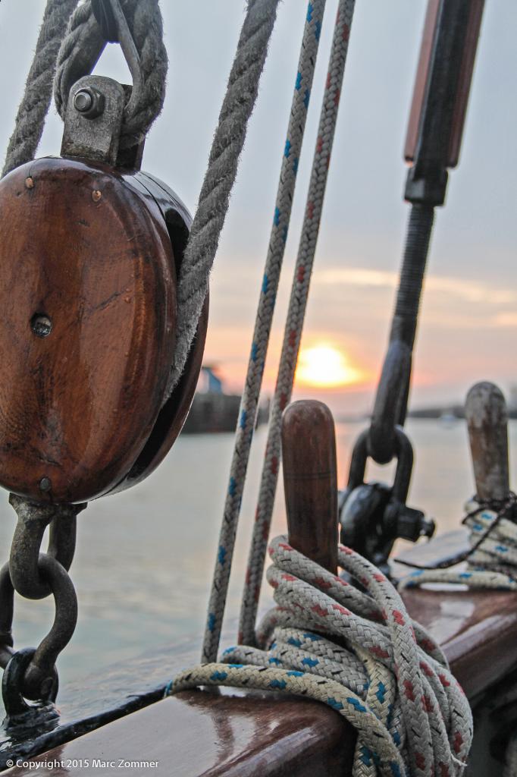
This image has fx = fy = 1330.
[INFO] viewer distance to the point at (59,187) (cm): 83.9
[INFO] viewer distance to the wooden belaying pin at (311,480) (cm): 94.4
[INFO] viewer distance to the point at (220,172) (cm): 88.3
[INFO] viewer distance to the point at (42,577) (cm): 89.0
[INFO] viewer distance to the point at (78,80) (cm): 86.8
